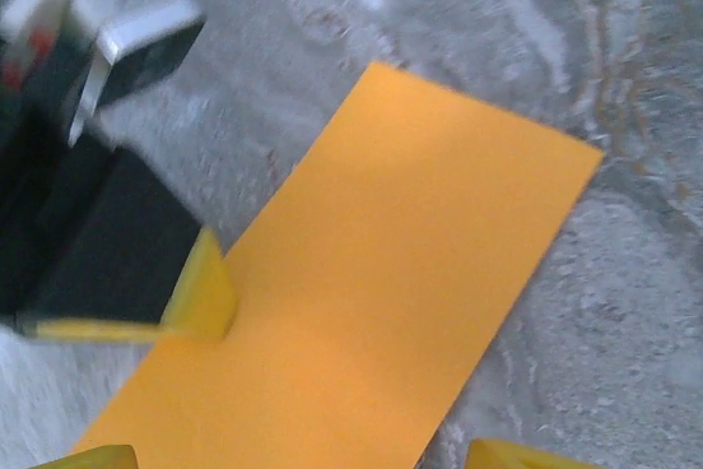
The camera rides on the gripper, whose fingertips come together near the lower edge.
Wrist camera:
How much more forward travel do the fingers need to be level with the orange-yellow paper at (276, 436) (cm)? Format: JSON
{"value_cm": 7.3}
